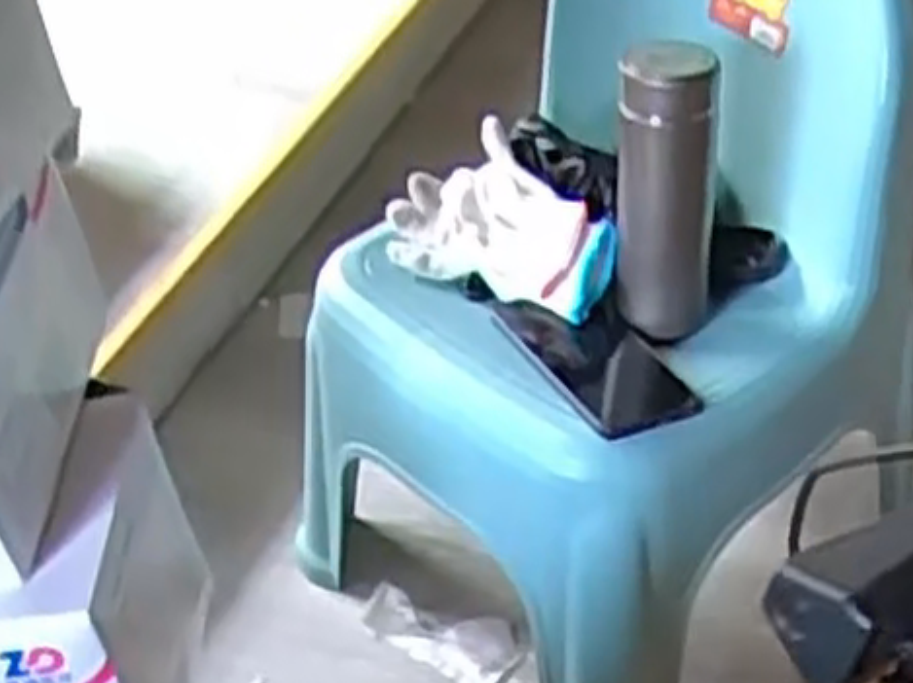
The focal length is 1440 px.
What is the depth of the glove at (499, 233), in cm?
100.9
